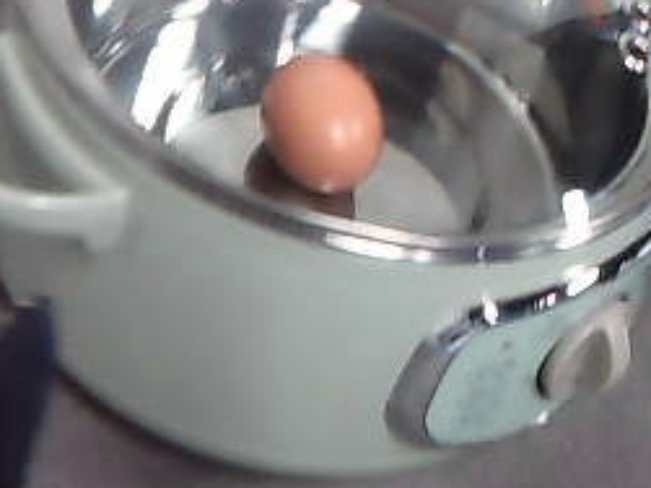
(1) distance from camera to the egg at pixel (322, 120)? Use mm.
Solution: 423 millimetres.
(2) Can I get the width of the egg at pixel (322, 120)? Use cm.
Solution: 4.4 centimetres.
